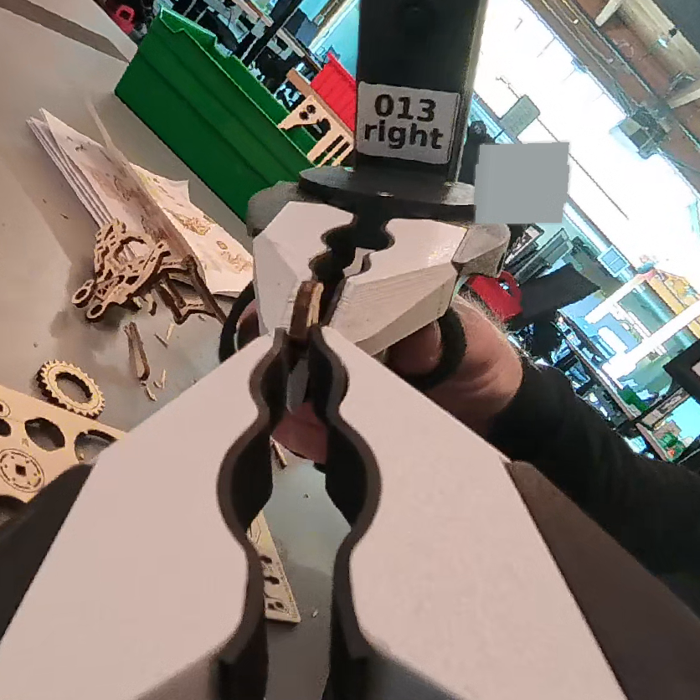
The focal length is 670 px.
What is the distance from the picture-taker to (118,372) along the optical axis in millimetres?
360

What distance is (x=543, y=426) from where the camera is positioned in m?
0.337

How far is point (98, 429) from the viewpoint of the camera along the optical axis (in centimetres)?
29.8

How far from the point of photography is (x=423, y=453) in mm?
97

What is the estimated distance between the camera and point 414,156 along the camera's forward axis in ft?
0.947

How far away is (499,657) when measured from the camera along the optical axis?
0.221 feet

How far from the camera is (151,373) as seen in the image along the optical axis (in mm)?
385
